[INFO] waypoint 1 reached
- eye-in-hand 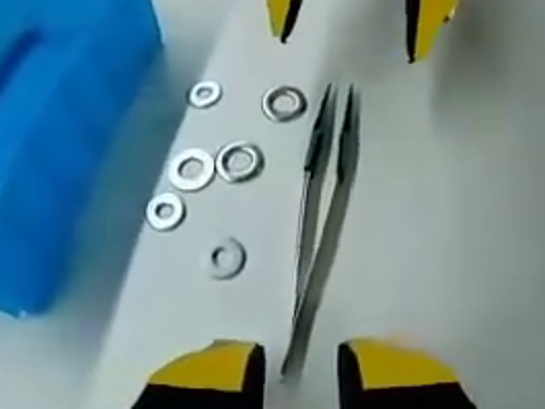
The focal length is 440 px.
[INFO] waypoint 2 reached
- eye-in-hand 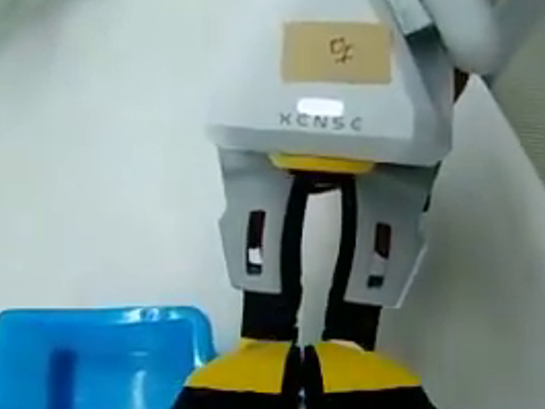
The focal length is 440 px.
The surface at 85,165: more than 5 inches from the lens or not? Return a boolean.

true

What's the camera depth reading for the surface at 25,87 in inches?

15.5

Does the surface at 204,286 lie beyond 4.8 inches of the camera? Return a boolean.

true

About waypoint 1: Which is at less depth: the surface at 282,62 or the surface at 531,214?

surface at 531,214

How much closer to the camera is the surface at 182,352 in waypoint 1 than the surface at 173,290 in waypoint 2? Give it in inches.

4.5

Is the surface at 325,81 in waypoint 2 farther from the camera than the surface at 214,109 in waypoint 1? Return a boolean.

false

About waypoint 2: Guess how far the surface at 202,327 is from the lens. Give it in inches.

7.5

